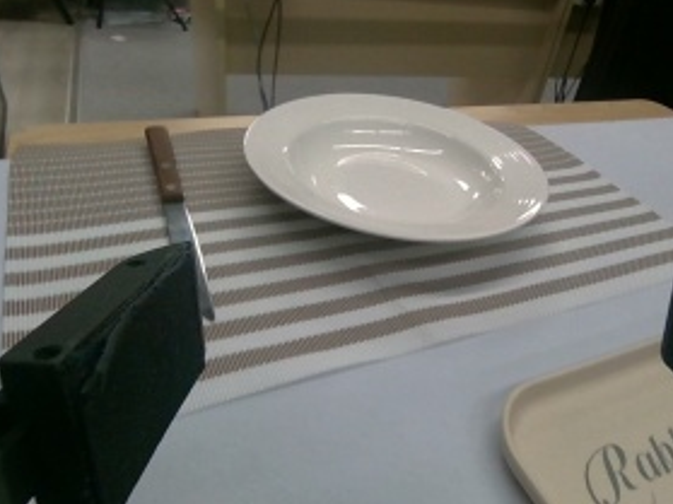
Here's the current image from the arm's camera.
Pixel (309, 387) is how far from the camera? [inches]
9.4 inches
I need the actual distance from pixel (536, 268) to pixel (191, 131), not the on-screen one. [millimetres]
326 millimetres
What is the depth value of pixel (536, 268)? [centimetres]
33.0 centimetres
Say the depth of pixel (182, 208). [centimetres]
34.1 centimetres
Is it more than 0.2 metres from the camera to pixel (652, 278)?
Yes
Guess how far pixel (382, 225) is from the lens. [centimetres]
30.4 centimetres
